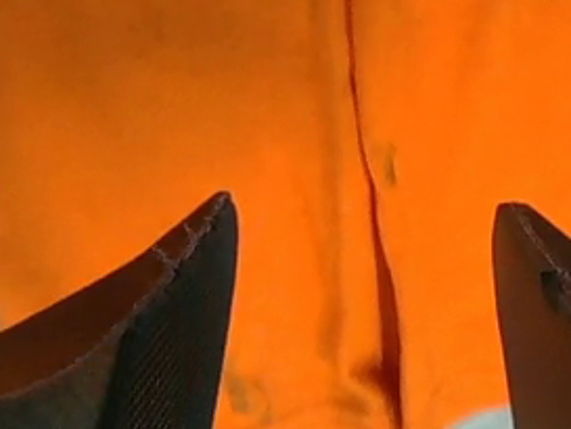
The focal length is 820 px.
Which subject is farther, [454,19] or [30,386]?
[454,19]

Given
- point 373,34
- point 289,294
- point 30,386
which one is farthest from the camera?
point 289,294

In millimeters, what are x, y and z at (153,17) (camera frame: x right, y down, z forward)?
(-28, -42, 175)

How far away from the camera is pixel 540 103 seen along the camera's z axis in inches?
8.20

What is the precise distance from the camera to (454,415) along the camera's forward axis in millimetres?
280

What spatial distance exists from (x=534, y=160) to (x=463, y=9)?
5.4cm

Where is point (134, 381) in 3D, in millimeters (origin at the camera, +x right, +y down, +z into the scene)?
(-15, 17, 89)

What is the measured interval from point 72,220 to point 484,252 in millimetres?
113

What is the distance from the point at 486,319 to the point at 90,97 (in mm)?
137

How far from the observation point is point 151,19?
17.5cm

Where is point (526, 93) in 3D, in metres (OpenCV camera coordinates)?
(0.062, -0.031, 0.205)

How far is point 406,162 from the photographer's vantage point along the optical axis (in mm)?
211

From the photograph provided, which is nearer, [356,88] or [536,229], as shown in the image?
[536,229]

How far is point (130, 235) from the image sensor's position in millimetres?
210

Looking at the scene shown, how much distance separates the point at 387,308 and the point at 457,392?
0.049 metres

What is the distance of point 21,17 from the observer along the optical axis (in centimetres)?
17.1

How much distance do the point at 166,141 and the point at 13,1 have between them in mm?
46

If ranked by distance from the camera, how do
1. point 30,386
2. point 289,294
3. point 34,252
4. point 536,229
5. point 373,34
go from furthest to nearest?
point 289,294, point 34,252, point 373,34, point 536,229, point 30,386

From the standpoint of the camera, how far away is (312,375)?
0.255 m

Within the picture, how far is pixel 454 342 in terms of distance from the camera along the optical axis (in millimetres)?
254

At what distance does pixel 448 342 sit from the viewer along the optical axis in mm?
253

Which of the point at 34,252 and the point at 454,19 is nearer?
the point at 454,19
